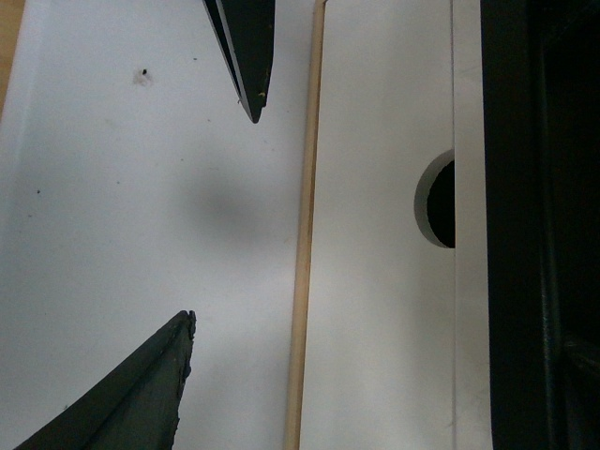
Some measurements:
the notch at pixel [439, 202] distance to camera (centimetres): 15.5
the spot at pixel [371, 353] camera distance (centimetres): 17.0
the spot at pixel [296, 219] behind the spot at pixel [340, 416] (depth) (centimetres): 6.7
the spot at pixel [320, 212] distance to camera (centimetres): 22.8
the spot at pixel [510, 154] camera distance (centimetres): 9.0
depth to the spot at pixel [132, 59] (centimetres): 20.4
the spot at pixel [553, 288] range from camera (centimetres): 8.0
